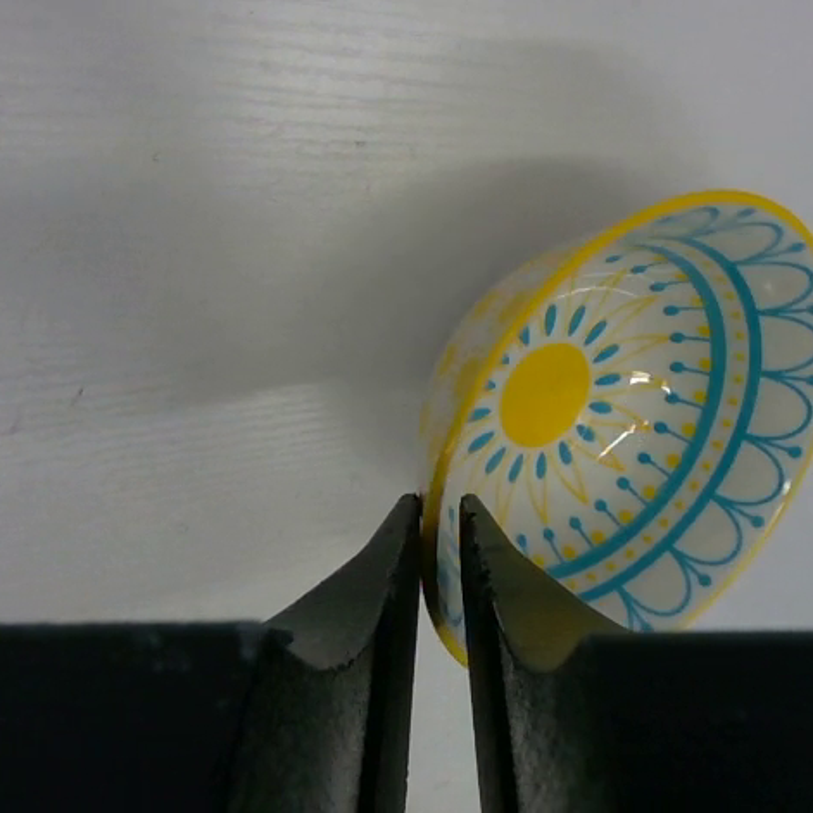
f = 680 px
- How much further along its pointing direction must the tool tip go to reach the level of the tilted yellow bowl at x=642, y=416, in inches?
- Roughly 1.9 inches
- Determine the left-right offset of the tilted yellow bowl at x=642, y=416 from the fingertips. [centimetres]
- Right: 6.0 centimetres
